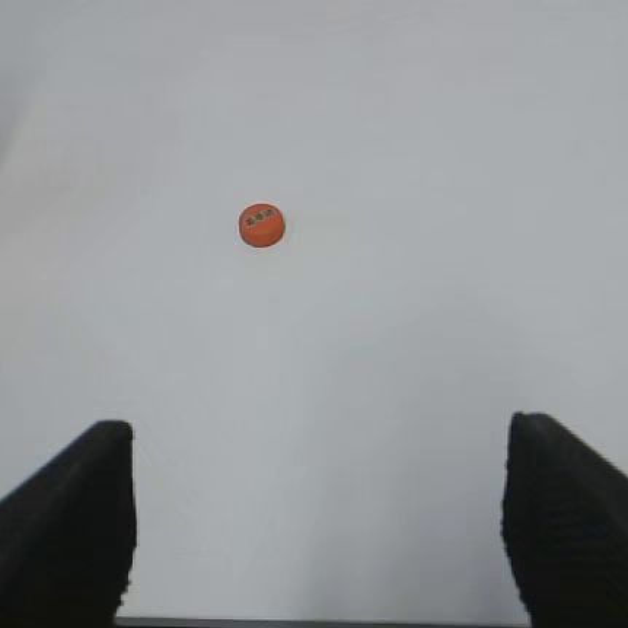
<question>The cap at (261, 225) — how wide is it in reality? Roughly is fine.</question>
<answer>3 cm</answer>
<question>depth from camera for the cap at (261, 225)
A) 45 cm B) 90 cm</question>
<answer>A</answer>
